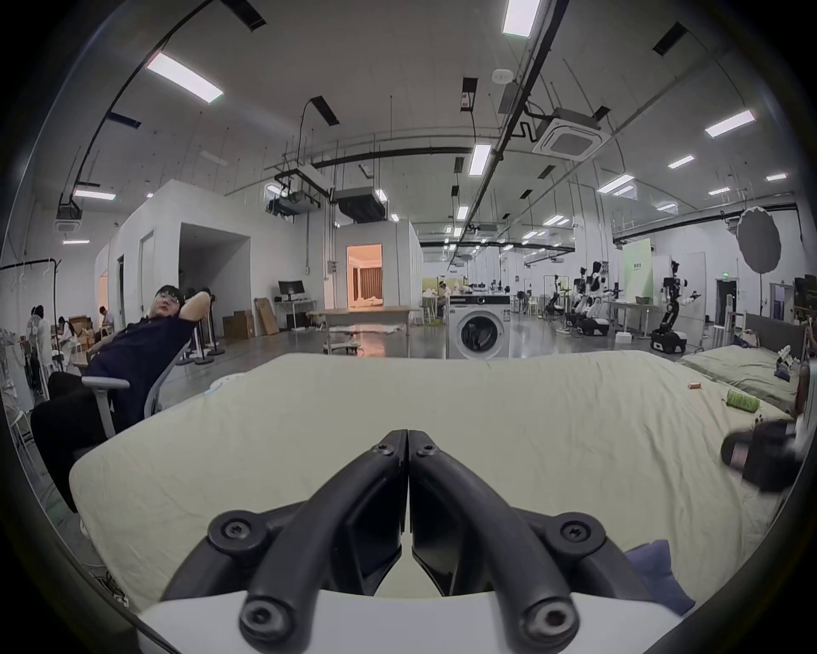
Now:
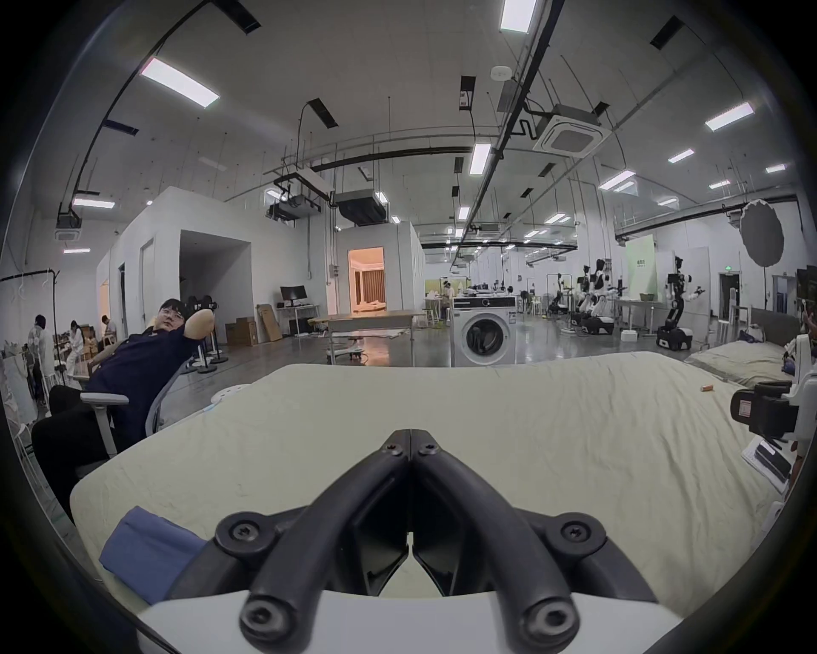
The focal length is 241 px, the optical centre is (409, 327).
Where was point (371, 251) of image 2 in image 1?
[369, 248]
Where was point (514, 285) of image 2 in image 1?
[511, 285]
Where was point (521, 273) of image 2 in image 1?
[519, 274]
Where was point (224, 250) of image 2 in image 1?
[224, 243]
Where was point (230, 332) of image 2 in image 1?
[227, 325]
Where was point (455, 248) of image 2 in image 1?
[453, 247]
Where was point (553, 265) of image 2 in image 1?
[550, 266]
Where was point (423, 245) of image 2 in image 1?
[421, 244]
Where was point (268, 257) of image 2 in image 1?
[267, 252]
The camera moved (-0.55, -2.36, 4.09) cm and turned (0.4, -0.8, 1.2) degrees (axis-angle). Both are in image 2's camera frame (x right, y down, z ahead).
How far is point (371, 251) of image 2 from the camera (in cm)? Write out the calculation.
Match in image 1: (369, 248)
Lens distortion: small
With the camera's turn undone = (369, 248) rotated by (-0.4, 0.8, -1.2) degrees = (371, 251)
Parallax in x = 371 − 371 = 0 px, too small to triangulate
Estimated depth ≈ 721.6 cm
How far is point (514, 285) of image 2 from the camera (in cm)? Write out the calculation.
Match in image 1: (511, 285)
Lens distortion: small
With the camera's turn undone = (511, 285) rotated by (-0.4, 0.8, -1.2) degrees = (514, 284)
Parallax in y = 284 − 285 = -1 px, too small to triangulate
Estimated depth ≈ 746.8 cm
